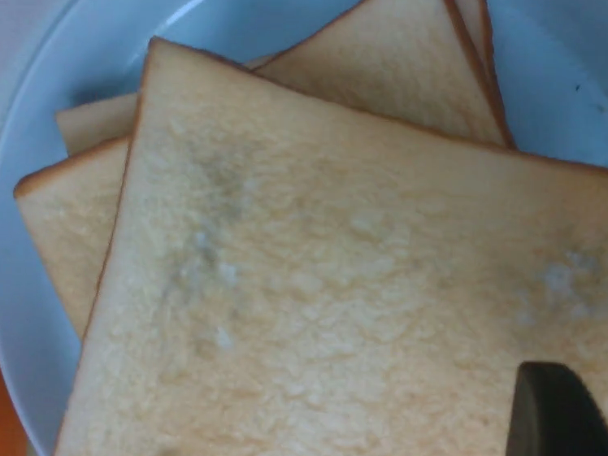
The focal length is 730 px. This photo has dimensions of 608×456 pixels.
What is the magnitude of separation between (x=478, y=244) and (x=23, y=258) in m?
0.128

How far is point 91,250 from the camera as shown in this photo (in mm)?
176

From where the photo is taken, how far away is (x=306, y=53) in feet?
0.551

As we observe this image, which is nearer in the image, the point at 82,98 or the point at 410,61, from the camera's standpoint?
the point at 410,61

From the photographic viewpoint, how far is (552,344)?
0.462 ft

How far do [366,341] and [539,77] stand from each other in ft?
0.308

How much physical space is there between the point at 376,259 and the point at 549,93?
81mm

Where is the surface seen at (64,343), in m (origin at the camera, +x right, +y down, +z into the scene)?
(-0.067, 0.032, 0.209)

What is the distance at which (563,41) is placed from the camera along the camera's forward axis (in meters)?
0.190

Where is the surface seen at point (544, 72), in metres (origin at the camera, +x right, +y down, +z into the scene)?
(0.064, -0.041, 0.194)

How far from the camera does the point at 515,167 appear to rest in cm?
14.0

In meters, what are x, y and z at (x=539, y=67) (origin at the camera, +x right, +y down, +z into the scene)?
(0.063, -0.043, 0.194)

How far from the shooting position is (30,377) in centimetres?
20.0

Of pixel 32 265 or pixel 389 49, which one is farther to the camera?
pixel 32 265

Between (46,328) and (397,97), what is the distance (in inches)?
4.59

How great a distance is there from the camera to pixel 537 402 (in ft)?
0.330

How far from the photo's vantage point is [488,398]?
0.144 meters

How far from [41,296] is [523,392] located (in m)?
0.145

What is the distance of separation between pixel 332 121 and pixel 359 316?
39 mm

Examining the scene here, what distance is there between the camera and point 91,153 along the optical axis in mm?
172

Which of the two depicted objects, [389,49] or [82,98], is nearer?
[389,49]
